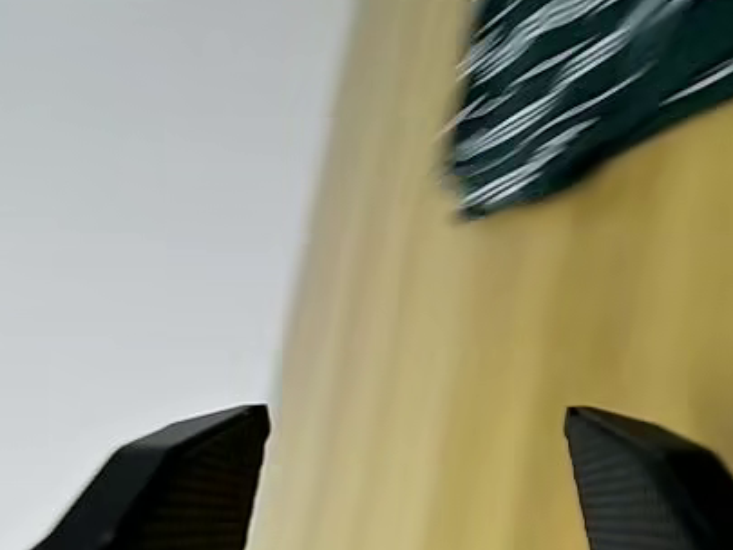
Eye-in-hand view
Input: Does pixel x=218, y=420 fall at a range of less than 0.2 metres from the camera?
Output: Yes.
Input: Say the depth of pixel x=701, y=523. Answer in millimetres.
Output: 55 millimetres.
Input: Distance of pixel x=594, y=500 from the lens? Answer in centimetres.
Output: 8.2 centimetres.
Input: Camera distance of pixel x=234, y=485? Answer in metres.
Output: 0.083 metres.
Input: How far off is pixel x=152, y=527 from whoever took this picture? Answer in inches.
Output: 2.4 inches.
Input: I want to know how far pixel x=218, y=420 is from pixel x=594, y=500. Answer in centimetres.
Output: 6.1 centimetres.
